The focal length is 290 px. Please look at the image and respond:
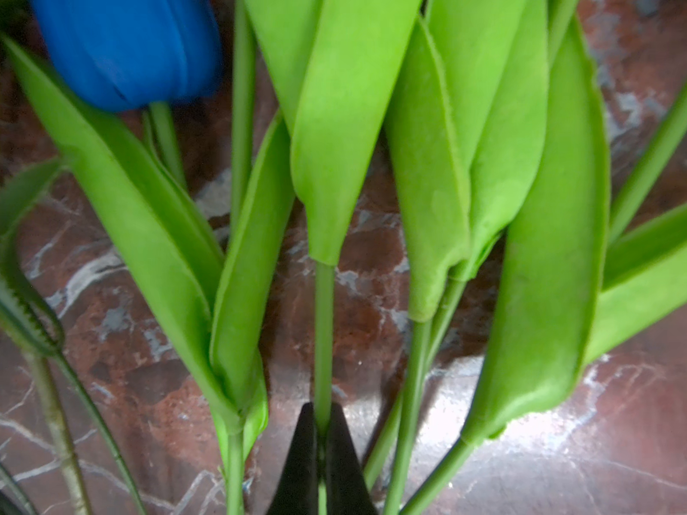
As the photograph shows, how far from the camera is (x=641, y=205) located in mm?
85

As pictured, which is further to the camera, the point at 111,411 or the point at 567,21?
the point at 111,411

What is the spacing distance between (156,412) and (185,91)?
0.346 ft

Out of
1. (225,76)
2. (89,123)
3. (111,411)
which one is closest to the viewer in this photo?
(89,123)

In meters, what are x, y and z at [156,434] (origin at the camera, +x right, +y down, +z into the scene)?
(-0.073, 0.064, 0.107)

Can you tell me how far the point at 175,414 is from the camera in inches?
4.14

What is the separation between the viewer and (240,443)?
0.307ft

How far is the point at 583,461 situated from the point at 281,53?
0.479 feet

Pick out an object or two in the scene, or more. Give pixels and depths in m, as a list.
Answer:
- blue tulip [127,48]: 0.054 m

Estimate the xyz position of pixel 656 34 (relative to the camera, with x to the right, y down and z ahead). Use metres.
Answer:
(0.078, -0.052, 0.077)

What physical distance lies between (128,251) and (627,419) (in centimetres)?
15.5

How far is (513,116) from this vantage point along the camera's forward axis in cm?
6.9

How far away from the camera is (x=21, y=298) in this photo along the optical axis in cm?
6.3

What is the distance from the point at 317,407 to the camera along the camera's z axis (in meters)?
0.081

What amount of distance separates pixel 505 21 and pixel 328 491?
103 millimetres

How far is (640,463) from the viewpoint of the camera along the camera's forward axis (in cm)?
10.2

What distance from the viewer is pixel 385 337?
9.6cm
